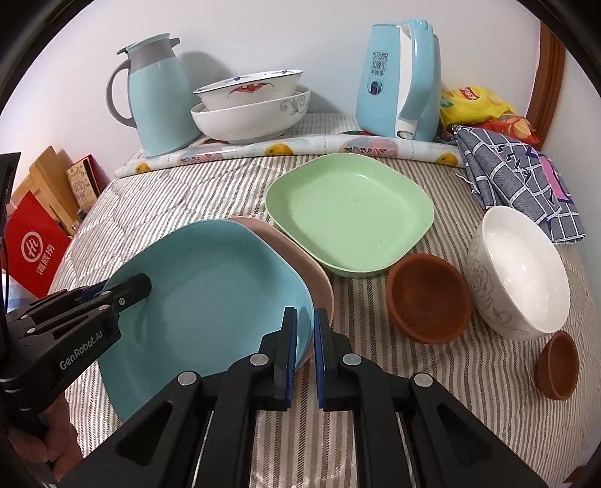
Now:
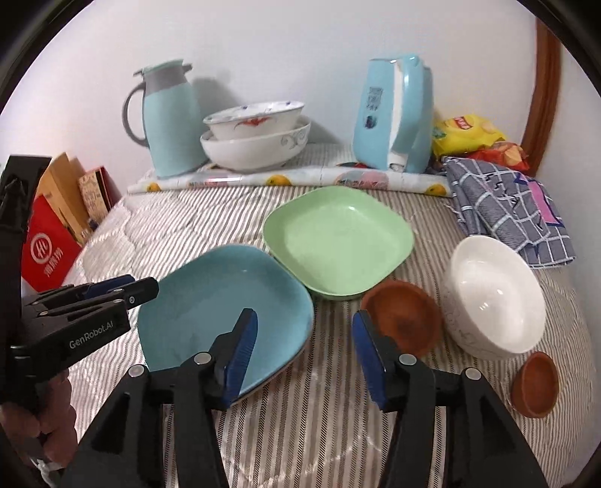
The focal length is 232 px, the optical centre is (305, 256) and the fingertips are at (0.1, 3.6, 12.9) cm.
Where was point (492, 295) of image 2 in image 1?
[517, 271]
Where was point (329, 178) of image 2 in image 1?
[334, 146]
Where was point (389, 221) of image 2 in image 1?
[405, 190]
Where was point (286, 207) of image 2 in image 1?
[289, 176]
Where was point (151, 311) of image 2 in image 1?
[143, 303]
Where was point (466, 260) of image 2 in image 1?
[492, 232]
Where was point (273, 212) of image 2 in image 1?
[275, 183]
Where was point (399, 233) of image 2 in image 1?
[417, 202]
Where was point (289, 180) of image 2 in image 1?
[291, 148]
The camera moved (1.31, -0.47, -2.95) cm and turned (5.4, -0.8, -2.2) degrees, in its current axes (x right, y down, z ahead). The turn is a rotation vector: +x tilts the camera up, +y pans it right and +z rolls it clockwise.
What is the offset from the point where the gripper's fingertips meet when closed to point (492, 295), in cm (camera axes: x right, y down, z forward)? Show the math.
In image 1: (517, 271)
Lens distortion: too large to triangulate
Depth ~ 18.4 cm
Right of the camera ~ 19.8 cm
Down from the camera ~ 4.2 cm
From the fingertips = (right, down, depth) - fingertips = (19.8, 4.2, 18.4) - (0.1, 3.6, 12.9) = (19.7, 0.6, 5.5) cm
Between the fingers? no
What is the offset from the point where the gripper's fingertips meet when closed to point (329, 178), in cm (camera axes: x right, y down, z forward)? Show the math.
In image 1: (334, 146)
Lens distortion: too large to triangulate
Depth ~ 32.7 cm
Right of the camera ~ 3.5 cm
Down from the camera ~ -11.4 cm
From the fingertips = (right, down, depth) - fingertips = (3.5, -11.4, 32.7) - (0.1, 3.6, 12.9) = (3.4, -15.0, 19.8) cm
Between the fingers? no
